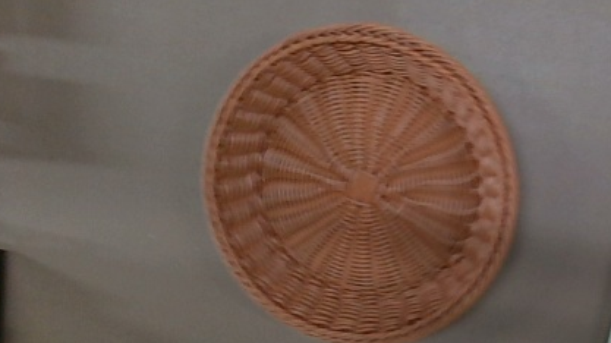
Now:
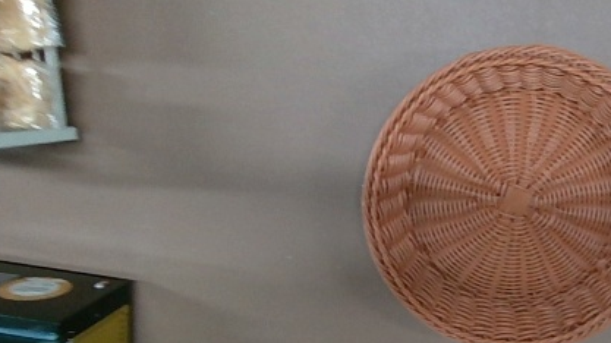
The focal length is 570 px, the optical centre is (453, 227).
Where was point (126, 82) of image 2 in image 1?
[4, 55]
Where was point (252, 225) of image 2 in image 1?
[117, 201]
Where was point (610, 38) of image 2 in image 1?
[463, 24]
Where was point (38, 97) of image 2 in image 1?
out of view
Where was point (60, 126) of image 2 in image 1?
out of view
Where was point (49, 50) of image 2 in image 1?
out of view
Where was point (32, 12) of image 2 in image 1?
out of view
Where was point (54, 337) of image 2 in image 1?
out of view
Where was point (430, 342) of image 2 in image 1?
[285, 333]
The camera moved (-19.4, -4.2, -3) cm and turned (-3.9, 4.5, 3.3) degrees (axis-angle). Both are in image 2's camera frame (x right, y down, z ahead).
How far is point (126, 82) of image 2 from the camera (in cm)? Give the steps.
Match in image 1: (4, 55)
Lens distortion: small
Corrected for the turn = (4, 55) rotated by (3.9, -4.5, -3.3) degrees = (-97, 28)
Shift in x = -97 - 126 = -223 px
Pixels from centre = -97 - 453 = -550 px
Depth = (focal length · move right - pixels from centre · move ahead) / shift = (570 · (-19.4) - (-550) · (-3)) / (-223) = (-11058 - 1650) / (-223) = -12708 / (-223) = 57.0 cm
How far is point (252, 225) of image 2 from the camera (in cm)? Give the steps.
Match in image 1: (117, 201)
Lens distortion: small
Corrected for the turn = (117, 201) rotated by (3.9, -4.5, -3.3) degrees = (50, 181)
Shift in x = 50 - 252 = -202 px
Pixels from centre = 50 - 453 = -403 px
Depth = (focal length · move right - pixels from centre · move ahead) / shift = (570 · (-19.4) - (-403) · (-3)) / (-202) = (-11058 - 1209) / (-202) = -12267 / (-202) = 60.7 cm
